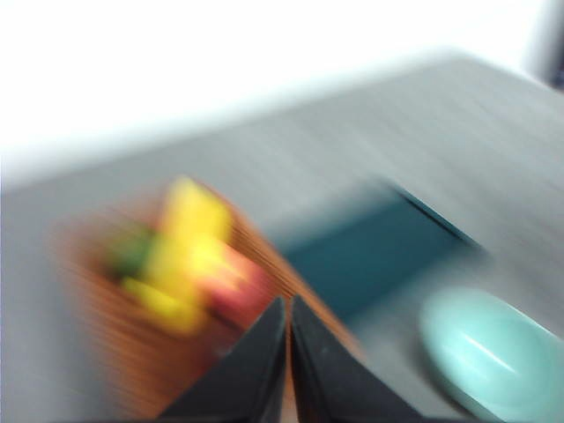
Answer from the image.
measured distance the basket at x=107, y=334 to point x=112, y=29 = 478 mm
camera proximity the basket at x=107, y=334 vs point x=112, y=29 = the basket at x=107, y=334
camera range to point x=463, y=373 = 414 mm
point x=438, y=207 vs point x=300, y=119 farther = point x=300, y=119
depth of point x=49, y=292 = 476 mm
